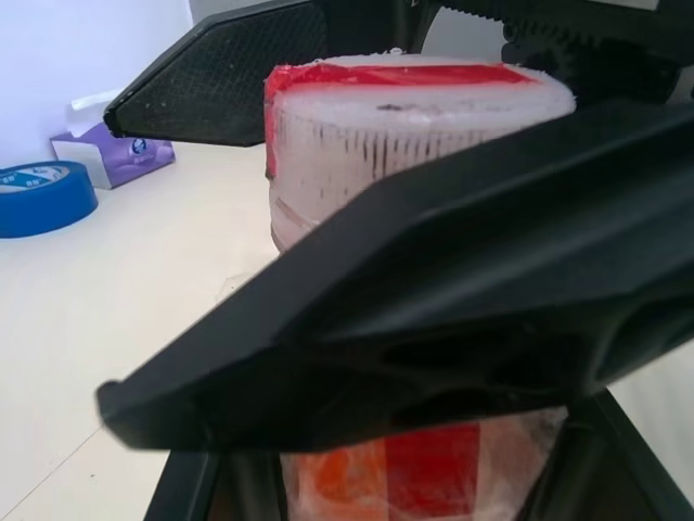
more distant: the spot at pixel (101, 371) or the spot at pixel (23, 283) = the spot at pixel (23, 283)
range to the spot at pixel (288, 464) = 68 mm
Distance (the spot at pixel (288, 464), the spot at pixel (550, 419)) = 40 mm
depth at the spot at pixel (586, 432) = 62 mm
measured depth of the spot at pixel (458, 145) = 54 mm
the spot at pixel (243, 465) observed depth = 63 mm
